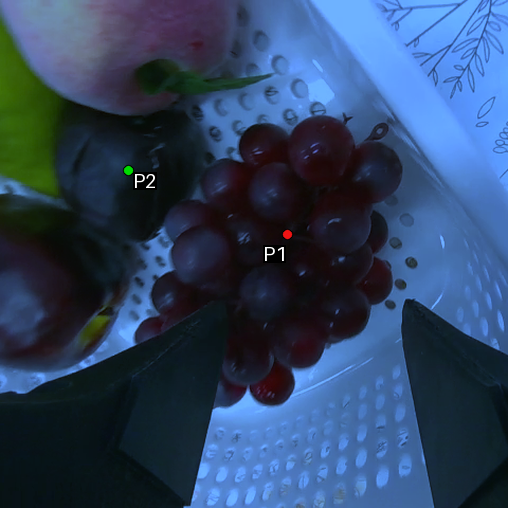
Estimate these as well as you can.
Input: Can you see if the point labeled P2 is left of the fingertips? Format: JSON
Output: {"answer": true}
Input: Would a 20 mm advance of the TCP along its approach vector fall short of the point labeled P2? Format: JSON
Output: {"answer": true}
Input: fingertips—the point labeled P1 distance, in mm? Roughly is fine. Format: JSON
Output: {"answer_mm": 30}
